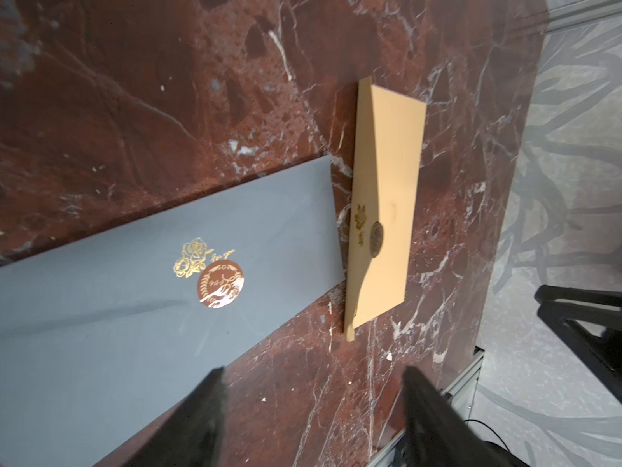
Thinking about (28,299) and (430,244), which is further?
(430,244)

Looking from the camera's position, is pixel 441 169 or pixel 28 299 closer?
pixel 28 299

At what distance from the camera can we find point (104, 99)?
0.118 meters

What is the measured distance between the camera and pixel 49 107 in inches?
4.24

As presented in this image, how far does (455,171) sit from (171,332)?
1.256ft

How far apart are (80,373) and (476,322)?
0.676 m

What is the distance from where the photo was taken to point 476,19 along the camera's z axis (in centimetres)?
32.1

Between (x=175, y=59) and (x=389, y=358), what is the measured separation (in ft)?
1.186

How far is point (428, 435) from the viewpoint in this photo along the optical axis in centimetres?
7.3

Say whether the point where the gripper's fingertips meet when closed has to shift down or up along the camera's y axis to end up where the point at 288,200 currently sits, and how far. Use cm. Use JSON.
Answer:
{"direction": "up", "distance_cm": 7.2}

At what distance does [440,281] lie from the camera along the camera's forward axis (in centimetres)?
40.8

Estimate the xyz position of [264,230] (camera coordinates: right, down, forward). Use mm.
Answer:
(-32, -2, 181)

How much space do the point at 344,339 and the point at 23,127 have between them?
26.6cm

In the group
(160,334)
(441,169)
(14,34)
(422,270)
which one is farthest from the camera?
(422,270)

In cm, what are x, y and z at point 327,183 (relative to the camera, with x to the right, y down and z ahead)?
(1.3, -3.8, 21.0)

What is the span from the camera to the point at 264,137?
171mm

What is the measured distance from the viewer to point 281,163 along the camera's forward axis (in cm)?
18.3

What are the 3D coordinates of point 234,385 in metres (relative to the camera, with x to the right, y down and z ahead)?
(-0.056, 0.105, 0.194)

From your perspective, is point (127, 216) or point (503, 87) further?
point (503, 87)

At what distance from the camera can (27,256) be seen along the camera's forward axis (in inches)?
4.41

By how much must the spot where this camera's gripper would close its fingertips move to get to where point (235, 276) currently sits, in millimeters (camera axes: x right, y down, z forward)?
(-52, -23, 80)

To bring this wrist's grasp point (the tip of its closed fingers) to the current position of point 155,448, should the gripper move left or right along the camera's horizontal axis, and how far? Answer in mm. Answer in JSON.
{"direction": "left", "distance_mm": 38}

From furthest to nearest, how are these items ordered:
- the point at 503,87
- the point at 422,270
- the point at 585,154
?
the point at 585,154 > the point at 503,87 > the point at 422,270

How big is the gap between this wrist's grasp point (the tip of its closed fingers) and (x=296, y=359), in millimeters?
145

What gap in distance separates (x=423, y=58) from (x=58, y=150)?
0.303 metres

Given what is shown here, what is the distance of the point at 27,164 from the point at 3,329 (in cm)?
6.6

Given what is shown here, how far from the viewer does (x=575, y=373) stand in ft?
1.818
